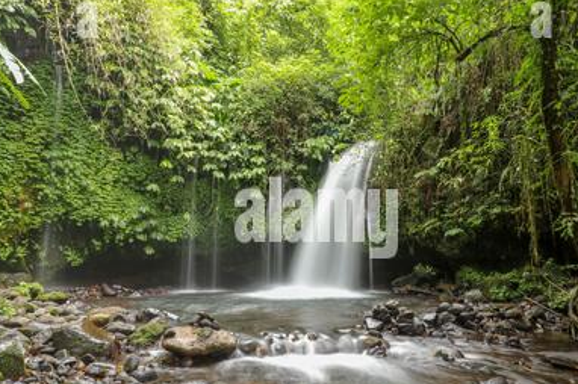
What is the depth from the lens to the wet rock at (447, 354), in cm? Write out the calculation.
Edges: (434, 354), (464, 356)
Physical size across the line of sight ≈ 31.5 cm
Apparent size = √((464 - 434)² + (356 - 354)²) = 30 px
Focal length ≈ 420 px
Distance = focal length · physical size / apparent size = 420 · 31.5 / 30 = 441.0 cm
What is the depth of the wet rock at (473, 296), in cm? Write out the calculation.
Edges: (463, 296), (484, 297)
Physical size across the line of sight ≈ 34.5 cm
Apparent size = √((484 - 463)² + (297 - 296)²) = 21 px
Distance = focal length · physical size / apparent size = 420 · 34.5 / 21 = 690.0 cm
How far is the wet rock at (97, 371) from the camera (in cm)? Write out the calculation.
Edges: (83, 370), (115, 370)
Physical size across the line of sight ≈ 27.3 cm
Apparent size = 115 - 83 = 32 px
Distance = focal length · physical size / apparent size = 420 · 27.3 / 32 = 358.3 cm
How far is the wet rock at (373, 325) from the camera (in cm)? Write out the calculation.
Edges: (364, 323), (383, 325)
Physical size across the line of sight ≈ 24.8 cm
Apparent size = √((383 - 364)² + (325 - 323)²) = 19 px
Distance = focal length · physical size / apparent size = 420 · 24.8 / 19 = 548.2 cm
